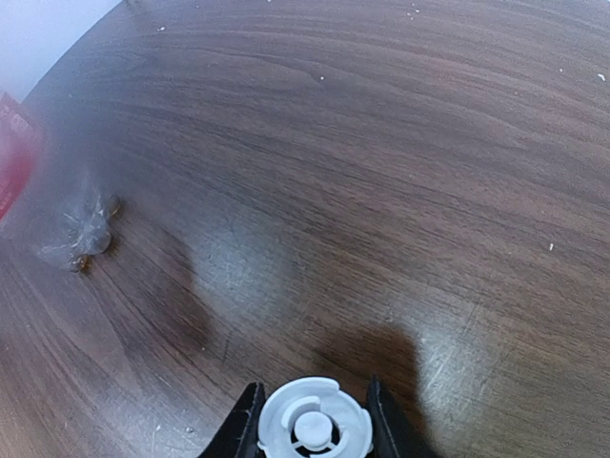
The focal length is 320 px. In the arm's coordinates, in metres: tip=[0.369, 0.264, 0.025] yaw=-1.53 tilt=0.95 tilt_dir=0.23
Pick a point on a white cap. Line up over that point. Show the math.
White cap: pixel (315, 429)
Where the gripper would land: (314, 400)
Gap right in the image: about 0.005 m
Gap up in the image: about -0.008 m
Image right, in the arm's axes = (cos(yaw), sin(yaw)) = (cos(-1.53), sin(-1.53)) = (0.041, -0.999)
Image up, in the arm's axes = (-sin(yaw), cos(yaw)) = (0.999, 0.041)
Move = gap right * image right + gap up * image up = 0.005 * (0.041, -0.999) + (-0.008) * (0.999, 0.041) = (-0.008, -0.005) m
Goal = tip + move = (0.369, 0.264) + (-0.008, -0.005) = (0.361, 0.259) m
Distance to move = sqrt((-0.008)^2 + (-0.005)^2) = 0.009 m
Lined up to begin with (within 0.02 m)? 0.009 < 0.02, so yes
